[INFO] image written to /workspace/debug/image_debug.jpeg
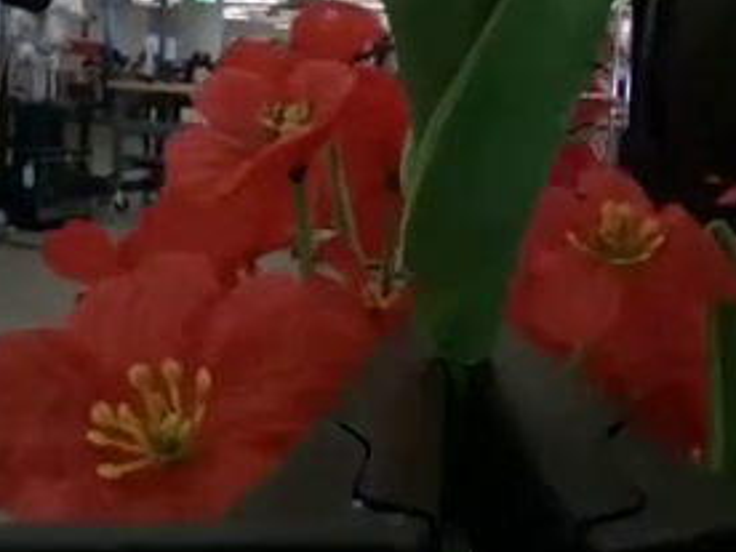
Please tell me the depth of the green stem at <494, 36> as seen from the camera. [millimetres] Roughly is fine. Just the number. 78
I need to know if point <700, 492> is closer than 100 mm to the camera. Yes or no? yes
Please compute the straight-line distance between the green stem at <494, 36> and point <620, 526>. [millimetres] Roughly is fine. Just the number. 44
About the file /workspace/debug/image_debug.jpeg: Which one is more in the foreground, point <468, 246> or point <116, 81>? point <468, 246>
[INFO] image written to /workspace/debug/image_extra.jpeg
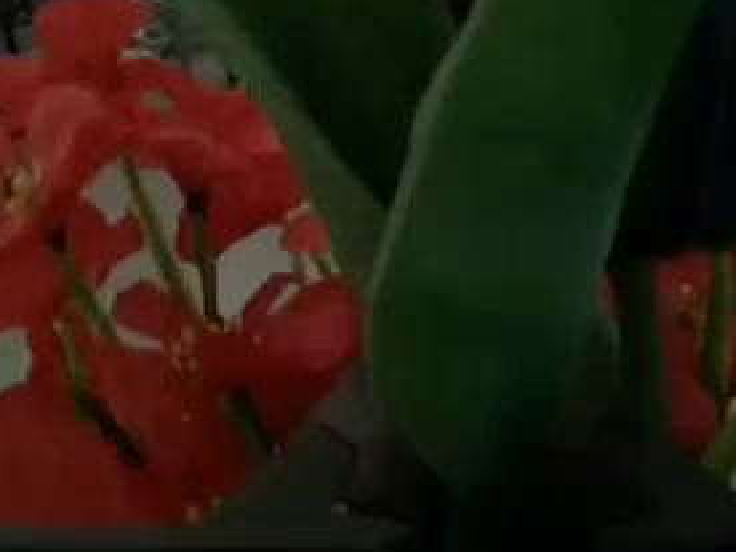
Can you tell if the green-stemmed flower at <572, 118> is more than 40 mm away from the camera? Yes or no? yes
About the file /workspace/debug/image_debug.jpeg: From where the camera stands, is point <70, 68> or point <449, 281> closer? point <449, 281>
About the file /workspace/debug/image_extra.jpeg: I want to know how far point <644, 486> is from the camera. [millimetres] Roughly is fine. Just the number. 65
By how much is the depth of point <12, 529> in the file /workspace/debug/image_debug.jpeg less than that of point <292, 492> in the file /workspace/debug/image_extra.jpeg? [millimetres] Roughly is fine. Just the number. 27
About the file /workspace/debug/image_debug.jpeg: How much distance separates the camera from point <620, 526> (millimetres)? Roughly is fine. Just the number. 59
